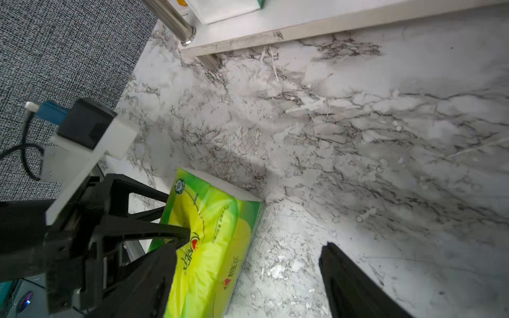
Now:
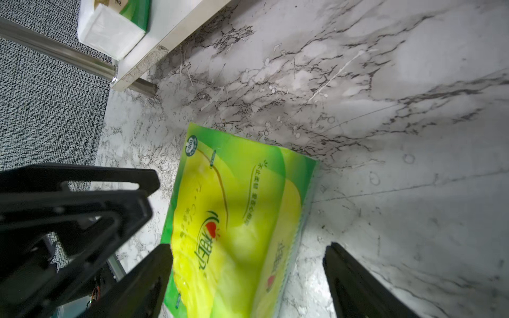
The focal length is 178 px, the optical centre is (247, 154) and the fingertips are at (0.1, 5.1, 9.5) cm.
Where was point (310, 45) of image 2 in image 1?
[464, 97]
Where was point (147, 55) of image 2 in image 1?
[254, 36]
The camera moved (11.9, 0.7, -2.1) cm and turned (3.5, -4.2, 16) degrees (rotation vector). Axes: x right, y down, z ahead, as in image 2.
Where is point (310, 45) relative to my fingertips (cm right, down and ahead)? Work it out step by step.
Same point in image 1: (464, 97)
Lens distortion: small
Corrected for the turn = (464, 97) rotated by (-3.5, 4.2, -16) degrees = (467, 41)
Shift in x = 467 - 310 = 157 px
Pixels from centre = 467 - 247 = 220 px
Depth = (focal length * move right - pixels from centre * move ahead) / shift = (178 * 11.9 - 220 * (-2.1)) / 157 = (2118.2 - (-462)) / 157 = 2580.2 / 157 = 16.4 cm
Right of the camera: about 5.8 cm
Down from the camera: about -9.4 cm
From the fingertips = (right, down, depth) - fingertips = (5.8, -9.4, 16.4) - (0.1, 5.1, 9.5) = (5.7, -14.5, 6.9) cm
Between the fingers? no
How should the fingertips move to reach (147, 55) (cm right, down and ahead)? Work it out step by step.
Same point in image 1: (254, 36)
Lens distortion: small
Corrected for the turn = (254, 36) rotated by (-3.5, 4.2, -16) degrees = (236, 52)
Shift in x = 236 - 147 = 89 px
Pixels from centre = 236 - 247 = -11 px
Depth = (focal length * move right - pixels from centre * move ahead) / shift = (178 * 11.9 - (-11) * (-2.1)) / 89 = (2118.2 - 23.1) / 89 = 2095.1 / 89 = 23.5 cm
Right of the camera: about -13.1 cm
Down from the camera: about -12.1 cm
From the fingertips = (right, down, depth) - fingertips = (-13.1, -12.1, 23.5) - (0.1, 5.1, 9.5) = (-13.2, -17.2, 14.0) cm
Between the fingers? no
